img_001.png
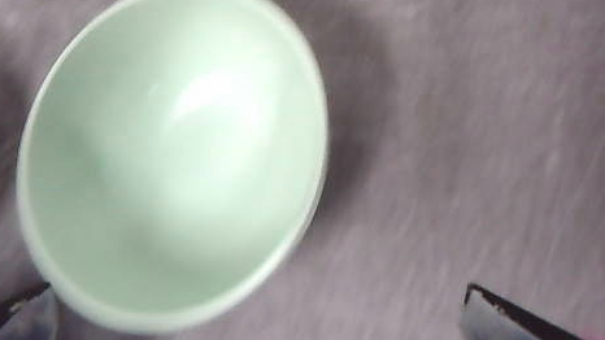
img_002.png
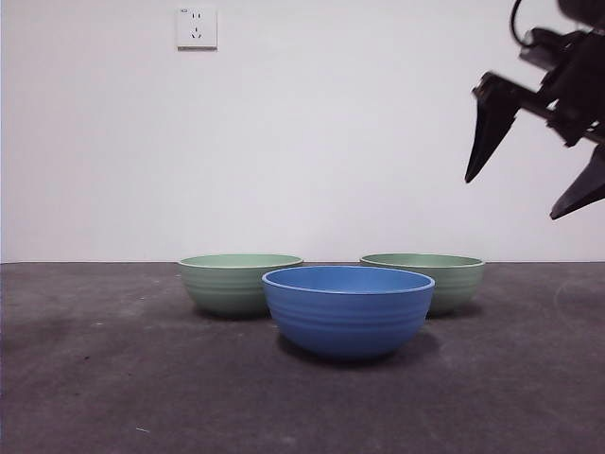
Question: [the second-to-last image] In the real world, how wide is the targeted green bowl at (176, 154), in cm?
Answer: About 13.9cm.

